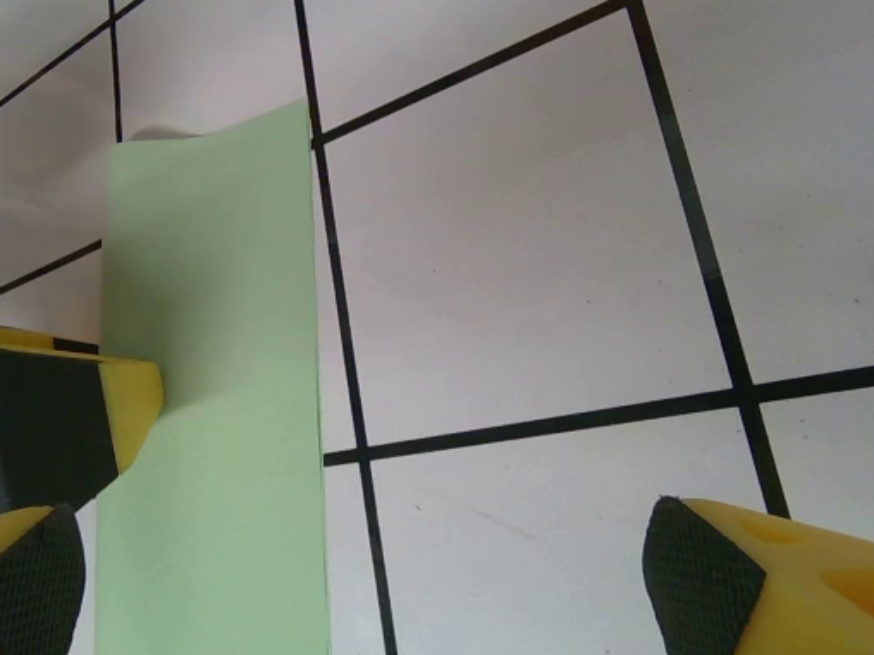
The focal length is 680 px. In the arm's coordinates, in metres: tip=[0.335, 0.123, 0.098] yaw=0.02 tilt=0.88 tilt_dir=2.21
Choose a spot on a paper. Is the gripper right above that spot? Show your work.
Paper: at (212, 437)
Where the gripper would land: (571, 492)
Error right in the image ≈ -0.121 m
Error up in the image ≈ 0.015 m
Image right, in the arm's axes = (cos(yaw), sin(yaw)) = (cos(0.02), sin(0.02)) = (1.000, 0.020)
Image up, in the arm's axes = (-sin(yaw), cos(yaw)) = (-0.020, 1.000)
Move = error right · image right + error up · image up = -0.121 · (1.000, 0.020) + 0.015 · (-0.020, 1.000) = (-0.121, 0.013) m
Target = tip + move = (0.335, 0.123) + (-0.121, 0.013) = (0.214, 0.136) m
Distance to move = √((-0.121)² + 0.013²) = 0.122 m
Lined up (within 0.02 m)? 0.122 ≥ 0.02, so no
